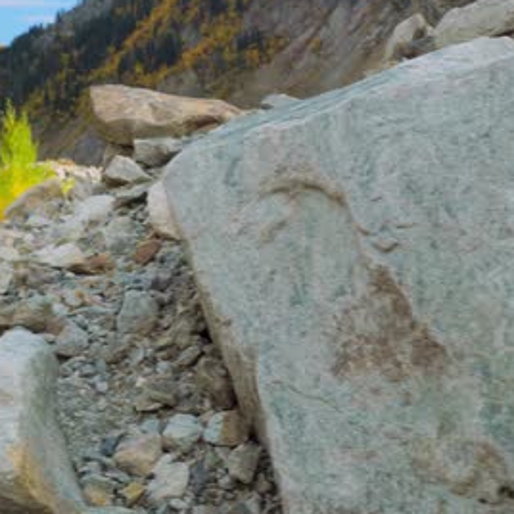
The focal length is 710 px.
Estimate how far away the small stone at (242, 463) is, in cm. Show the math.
Edge pixels: (244, 443), (244, 483)
Actual size ≈ 23.1 cm
Size in the image = 483 − 443 = 40 px
Distance = focal length × actual size / size in the image = 710 × 23.1 / 40 = 410.0 cm
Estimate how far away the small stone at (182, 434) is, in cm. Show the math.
Edge pixels: (162, 432), (202, 432)
Actual size ≈ 24.7 cm
Size in the image = 202 − 162 = 40 px
Distance = focal length × actual size / size in the image = 710 × 24.7 / 40 = 438.4 cm
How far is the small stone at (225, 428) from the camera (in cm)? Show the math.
Edge pixels: (202, 430), (248, 430)
Actual size ≈ 27.8 cm
Size in the image = 248 − 202 = 46 px
Distance = focal length × actual size / size in the image = 710 × 27.8 / 46 = 429.1 cm
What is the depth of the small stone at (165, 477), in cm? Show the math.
Edge pixels: (168, 454), (168, 500)
Actual size ≈ 26.3 cm
Size in the image = 500 − 454 = 46 px
Distance = focal length × actual size / size in the image = 710 × 26.3 / 46 = 405.9 cm
